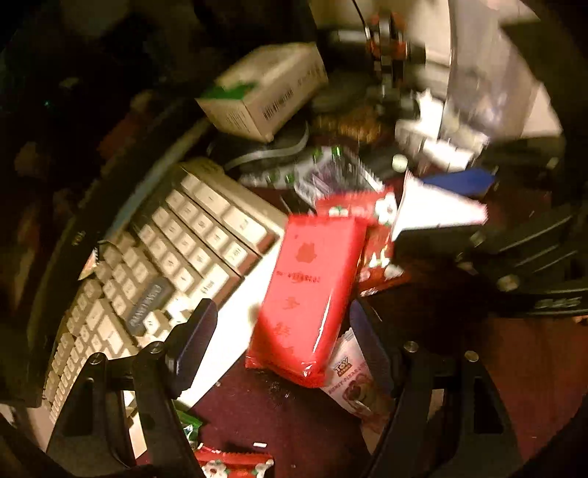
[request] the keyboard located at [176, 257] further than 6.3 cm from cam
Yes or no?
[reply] yes
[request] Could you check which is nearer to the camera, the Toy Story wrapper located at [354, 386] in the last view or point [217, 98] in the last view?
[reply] Toy Story wrapper located at [354, 386] in the last view
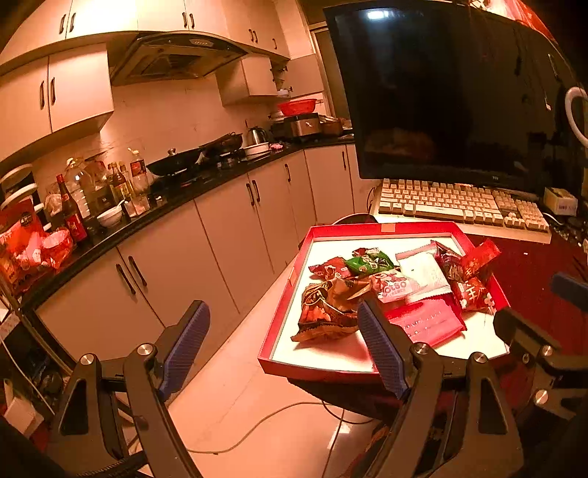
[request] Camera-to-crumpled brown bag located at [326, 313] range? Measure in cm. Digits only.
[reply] 19.0
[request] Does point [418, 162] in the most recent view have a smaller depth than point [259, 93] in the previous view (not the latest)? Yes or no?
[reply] no
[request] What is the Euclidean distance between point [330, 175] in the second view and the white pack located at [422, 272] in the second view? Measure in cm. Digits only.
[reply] 159.9
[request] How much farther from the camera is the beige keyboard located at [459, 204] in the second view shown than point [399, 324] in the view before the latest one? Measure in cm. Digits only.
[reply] 24.8
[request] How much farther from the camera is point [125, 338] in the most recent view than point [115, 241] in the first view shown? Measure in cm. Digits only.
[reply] 45.8
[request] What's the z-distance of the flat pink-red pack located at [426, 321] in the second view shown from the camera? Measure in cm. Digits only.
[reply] 18.1
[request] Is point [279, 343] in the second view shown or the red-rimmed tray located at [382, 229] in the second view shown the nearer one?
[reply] point [279, 343] in the second view shown
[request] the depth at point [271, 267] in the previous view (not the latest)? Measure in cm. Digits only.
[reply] 14.4
